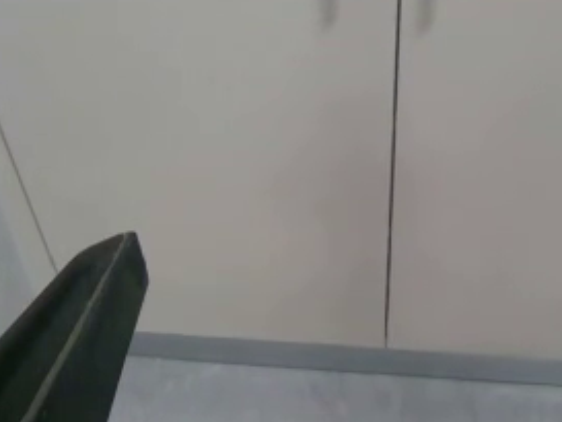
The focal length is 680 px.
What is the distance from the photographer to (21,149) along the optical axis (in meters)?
0.749

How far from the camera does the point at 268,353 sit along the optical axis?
3.174 ft

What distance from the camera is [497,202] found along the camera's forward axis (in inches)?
27.02

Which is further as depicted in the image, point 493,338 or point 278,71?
point 493,338

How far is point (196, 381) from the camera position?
99.1cm

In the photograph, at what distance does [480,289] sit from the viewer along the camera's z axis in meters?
0.762

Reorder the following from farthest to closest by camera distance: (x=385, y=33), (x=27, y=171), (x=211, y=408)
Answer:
(x=211, y=408) → (x=27, y=171) → (x=385, y=33)

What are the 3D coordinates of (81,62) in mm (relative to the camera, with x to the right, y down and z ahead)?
(-186, -137, 674)

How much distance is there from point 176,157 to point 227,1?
0.179 metres

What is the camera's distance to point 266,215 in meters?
0.748

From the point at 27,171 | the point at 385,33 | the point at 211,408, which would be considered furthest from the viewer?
the point at 211,408

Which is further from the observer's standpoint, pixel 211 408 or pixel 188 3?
pixel 211 408

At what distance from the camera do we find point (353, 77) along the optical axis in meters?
0.632

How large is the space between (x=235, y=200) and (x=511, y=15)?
334mm

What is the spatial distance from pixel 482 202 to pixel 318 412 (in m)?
0.415

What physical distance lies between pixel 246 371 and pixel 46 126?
1.505ft

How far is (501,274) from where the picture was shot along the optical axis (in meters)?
0.744

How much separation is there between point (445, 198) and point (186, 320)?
0.374 metres

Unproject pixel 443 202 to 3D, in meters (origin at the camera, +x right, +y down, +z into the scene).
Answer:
(0.170, -0.008, 0.699)

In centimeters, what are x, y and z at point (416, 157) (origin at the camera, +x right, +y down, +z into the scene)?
(13.5, -5.2, 67.2)

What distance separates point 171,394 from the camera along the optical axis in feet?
3.228

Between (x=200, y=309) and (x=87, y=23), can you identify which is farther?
(x=200, y=309)

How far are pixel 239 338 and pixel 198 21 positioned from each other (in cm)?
41.7
